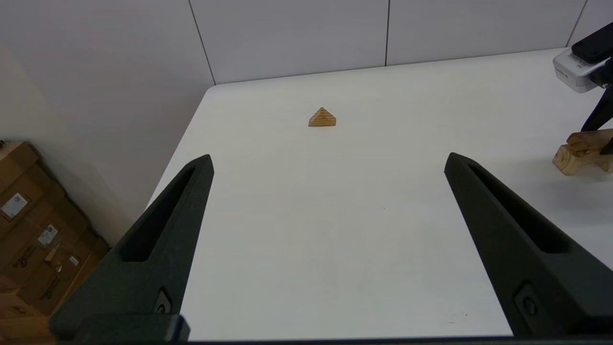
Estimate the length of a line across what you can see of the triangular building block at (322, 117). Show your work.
Actual size ≈ 4.1 cm
Edges: (311, 117), (334, 117)
Size in the image = 334 - 311 = 23 px
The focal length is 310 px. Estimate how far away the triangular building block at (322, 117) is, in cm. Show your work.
Distance = focal length * actual size / size in the image = 310 * 4.1 / 23 = 55.3 cm
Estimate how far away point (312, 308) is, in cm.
30.1
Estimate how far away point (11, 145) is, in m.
0.880
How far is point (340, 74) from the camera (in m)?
0.685
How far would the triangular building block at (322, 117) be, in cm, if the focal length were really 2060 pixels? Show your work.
Distance = focal length * actual size / size in the image = 2060 * 4.1 / 23 = 367.2 cm
